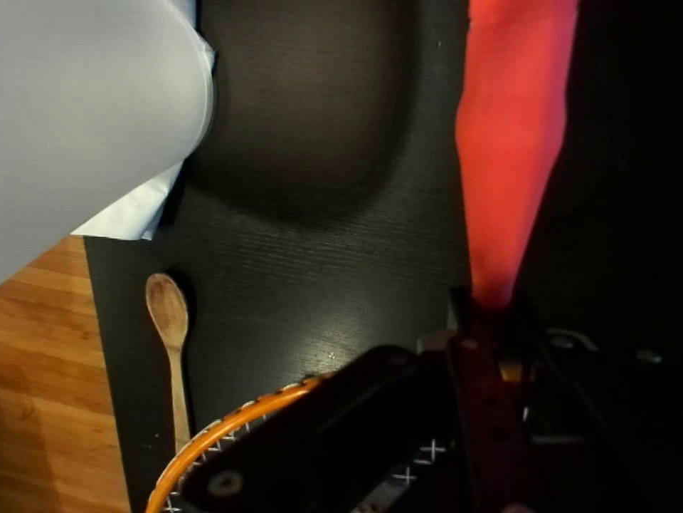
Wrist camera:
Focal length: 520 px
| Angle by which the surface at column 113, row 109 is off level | 80° |
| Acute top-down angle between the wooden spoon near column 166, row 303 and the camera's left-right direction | 88° |
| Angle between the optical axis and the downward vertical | 29° |
